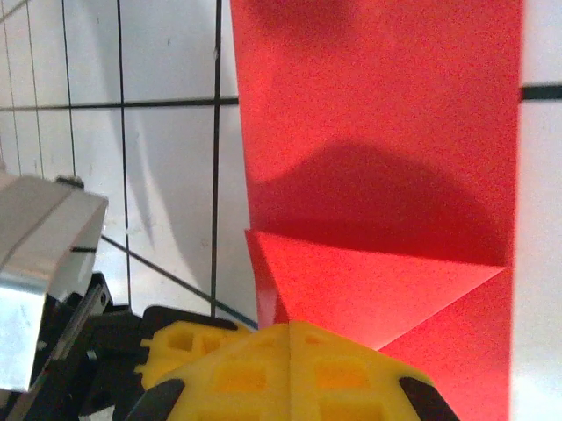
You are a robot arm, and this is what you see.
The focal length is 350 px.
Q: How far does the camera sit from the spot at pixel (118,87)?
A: approximately 0.225 m
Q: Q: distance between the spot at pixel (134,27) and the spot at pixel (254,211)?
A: approximately 0.141 m
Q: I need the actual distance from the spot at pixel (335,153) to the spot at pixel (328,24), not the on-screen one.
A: approximately 0.043 m
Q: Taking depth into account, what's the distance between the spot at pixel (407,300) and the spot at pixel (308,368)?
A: approximately 0.053 m
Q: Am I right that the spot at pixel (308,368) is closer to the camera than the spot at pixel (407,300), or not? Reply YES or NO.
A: YES
